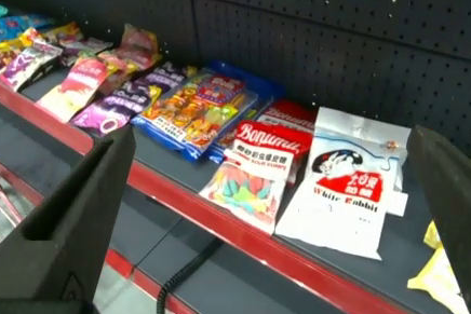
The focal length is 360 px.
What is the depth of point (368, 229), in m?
0.478
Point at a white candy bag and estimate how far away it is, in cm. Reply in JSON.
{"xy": [333, 218], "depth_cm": 48.9}
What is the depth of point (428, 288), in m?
0.428
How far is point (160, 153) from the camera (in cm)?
61.6
